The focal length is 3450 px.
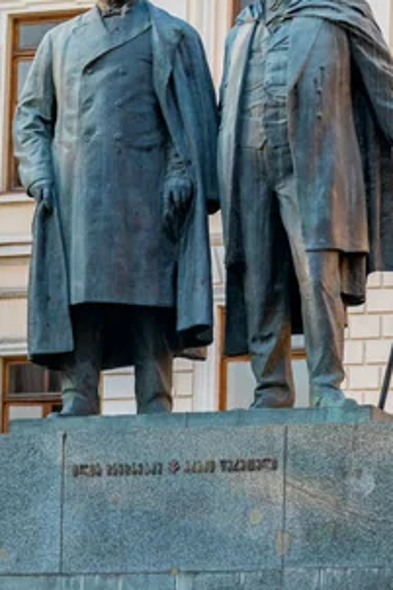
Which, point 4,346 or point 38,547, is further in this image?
point 4,346

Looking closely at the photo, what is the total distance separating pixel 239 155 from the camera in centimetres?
1473

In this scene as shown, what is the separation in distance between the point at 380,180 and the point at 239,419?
54.2 inches

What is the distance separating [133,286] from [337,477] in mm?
1473

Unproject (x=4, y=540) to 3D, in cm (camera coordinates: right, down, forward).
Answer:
(-80, 102, 1437)

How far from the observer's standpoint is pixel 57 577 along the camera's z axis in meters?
14.2

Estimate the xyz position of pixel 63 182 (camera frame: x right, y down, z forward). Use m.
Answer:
(-0.58, -0.49, 15.06)

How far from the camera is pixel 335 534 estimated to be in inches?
542

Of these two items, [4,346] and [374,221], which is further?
[4,346]

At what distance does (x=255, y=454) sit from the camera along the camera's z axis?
13988 mm

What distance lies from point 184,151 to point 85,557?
1.89 m

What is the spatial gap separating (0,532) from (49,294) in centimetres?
115

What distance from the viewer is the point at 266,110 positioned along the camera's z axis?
14696 mm

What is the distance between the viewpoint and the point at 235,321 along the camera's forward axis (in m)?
14.9

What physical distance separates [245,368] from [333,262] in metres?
16.7

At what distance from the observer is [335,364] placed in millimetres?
14469

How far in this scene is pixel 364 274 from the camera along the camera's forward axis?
14.7 meters

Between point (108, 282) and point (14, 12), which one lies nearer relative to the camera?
point (108, 282)

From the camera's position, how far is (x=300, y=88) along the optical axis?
47.9ft

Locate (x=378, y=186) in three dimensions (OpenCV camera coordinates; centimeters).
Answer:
(78, -47, 1487)

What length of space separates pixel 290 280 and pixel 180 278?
0.47 metres
